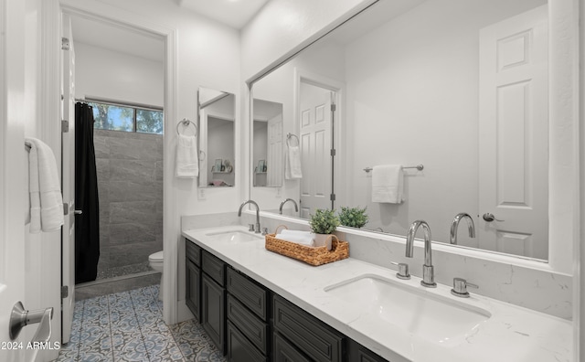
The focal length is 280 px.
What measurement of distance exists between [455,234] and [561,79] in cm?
64

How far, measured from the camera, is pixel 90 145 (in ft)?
9.70

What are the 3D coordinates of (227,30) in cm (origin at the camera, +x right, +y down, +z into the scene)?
(-62, -143, 262)

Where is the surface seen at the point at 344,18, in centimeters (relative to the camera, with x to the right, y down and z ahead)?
(30, -94, 159)

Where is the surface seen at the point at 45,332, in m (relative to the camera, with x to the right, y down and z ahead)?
(-0.52, 0.32, 0.58)

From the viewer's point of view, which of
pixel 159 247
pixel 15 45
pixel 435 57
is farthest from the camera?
pixel 159 247

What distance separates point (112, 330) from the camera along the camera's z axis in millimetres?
2193

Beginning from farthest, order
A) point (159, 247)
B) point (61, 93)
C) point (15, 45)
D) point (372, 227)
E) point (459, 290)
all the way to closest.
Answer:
point (159, 247), point (61, 93), point (372, 227), point (459, 290), point (15, 45)

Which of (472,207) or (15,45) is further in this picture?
(472,207)

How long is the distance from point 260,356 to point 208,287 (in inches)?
28.2

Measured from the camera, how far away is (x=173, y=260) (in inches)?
91.6

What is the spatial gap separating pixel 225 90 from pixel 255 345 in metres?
2.13

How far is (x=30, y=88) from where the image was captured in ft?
3.75

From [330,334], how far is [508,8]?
131 cm

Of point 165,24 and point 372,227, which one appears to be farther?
point 165,24

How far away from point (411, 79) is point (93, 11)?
7.51 ft

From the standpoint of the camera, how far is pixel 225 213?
8.46ft

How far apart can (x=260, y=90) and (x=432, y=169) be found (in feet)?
5.56

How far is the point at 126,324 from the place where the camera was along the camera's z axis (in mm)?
2273

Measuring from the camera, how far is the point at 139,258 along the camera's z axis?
3.52 meters

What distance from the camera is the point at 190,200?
2404mm

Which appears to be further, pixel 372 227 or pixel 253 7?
pixel 253 7

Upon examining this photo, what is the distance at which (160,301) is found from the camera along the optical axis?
2709mm
